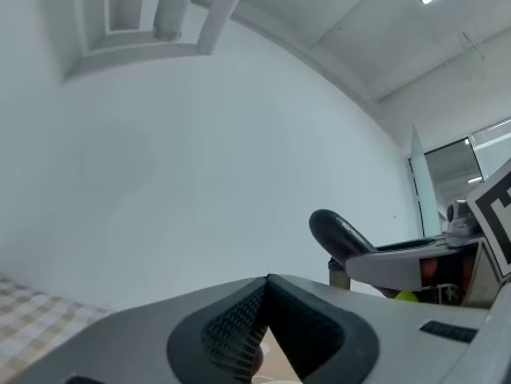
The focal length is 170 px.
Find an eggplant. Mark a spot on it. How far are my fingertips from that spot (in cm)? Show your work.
Where the fingertips would meet: at (284, 268), depth: about 11.0 cm
Eggplant: at (337, 234), depth: about 19.1 cm
Ahead = object depth - fingertip depth = 19.1 - 11.0 = 8.1 cm
Right of the fingertips: about 6.6 cm
Down from the fingertips: about 0.0 cm
Straight-line distance = sqrt(ahead^2 + right^2 + down^2) = sqrt(8.1^2 + 6.6^2 + 0.0^2) = 10.4 cm
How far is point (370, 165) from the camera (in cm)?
129.5
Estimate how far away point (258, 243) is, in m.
0.644
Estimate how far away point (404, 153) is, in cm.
201.7
